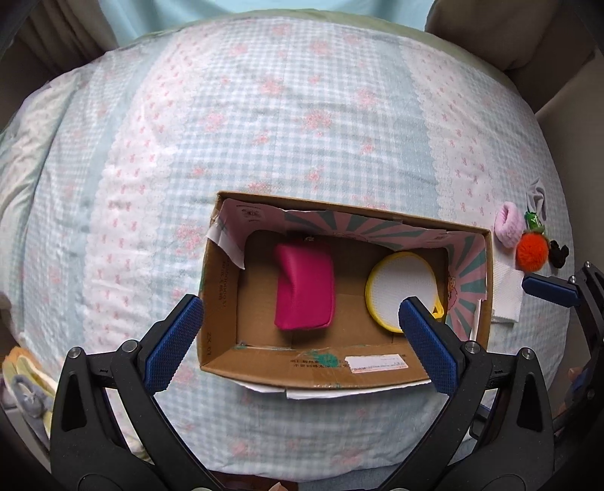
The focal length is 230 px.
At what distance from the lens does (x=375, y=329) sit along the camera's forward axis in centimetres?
28.3

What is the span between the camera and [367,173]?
330 millimetres

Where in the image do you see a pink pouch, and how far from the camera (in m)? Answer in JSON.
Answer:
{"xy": [305, 285], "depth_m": 0.248}

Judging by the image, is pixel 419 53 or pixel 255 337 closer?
pixel 255 337

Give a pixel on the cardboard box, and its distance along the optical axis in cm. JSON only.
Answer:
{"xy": [313, 374], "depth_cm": 19.6}

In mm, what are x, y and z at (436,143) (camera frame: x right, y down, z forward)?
(242, -158, 348)

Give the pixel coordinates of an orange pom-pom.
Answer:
(532,251)

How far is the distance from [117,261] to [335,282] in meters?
0.346

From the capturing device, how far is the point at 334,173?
0.327 m

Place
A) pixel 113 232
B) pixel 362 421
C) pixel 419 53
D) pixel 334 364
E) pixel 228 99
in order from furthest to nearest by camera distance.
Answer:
pixel 419 53, pixel 228 99, pixel 113 232, pixel 362 421, pixel 334 364

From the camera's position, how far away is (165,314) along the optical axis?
0.278 meters

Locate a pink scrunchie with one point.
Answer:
(510,224)

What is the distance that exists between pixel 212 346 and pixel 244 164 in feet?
0.812

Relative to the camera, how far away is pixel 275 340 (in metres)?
0.274

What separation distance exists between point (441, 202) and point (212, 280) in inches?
13.63

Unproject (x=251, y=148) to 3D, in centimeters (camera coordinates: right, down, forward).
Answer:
(-7.7, -12.5, 33.1)

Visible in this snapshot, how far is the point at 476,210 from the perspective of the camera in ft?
1.074

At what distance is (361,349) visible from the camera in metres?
0.253

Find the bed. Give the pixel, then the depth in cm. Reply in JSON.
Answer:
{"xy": [264, 113], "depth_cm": 34.5}

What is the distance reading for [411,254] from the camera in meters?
0.294

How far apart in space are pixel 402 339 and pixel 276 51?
1.867 ft

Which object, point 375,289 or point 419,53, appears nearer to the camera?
point 375,289
